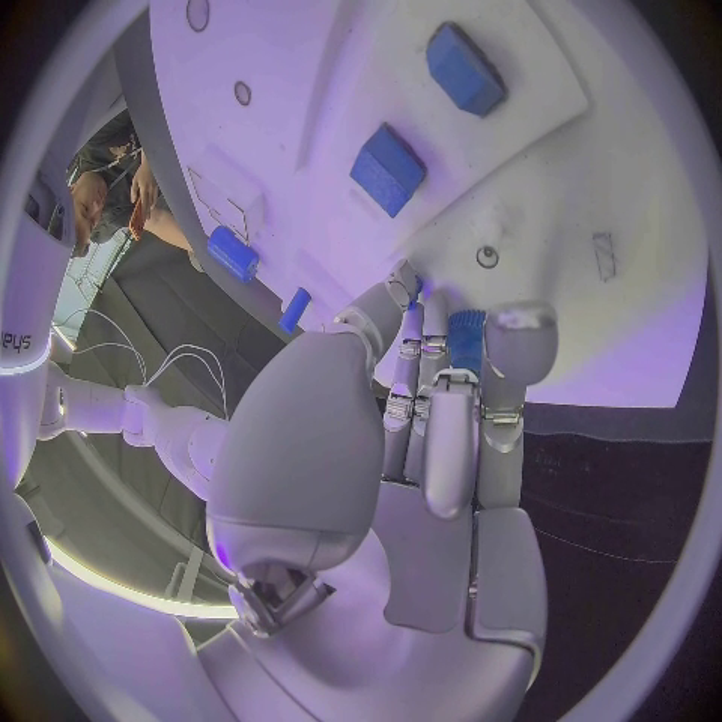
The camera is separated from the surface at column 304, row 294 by 19.9 centimetres.
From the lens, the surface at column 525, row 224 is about 6.1 centimetres away.
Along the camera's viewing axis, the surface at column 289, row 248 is 17.4 centimetres out.
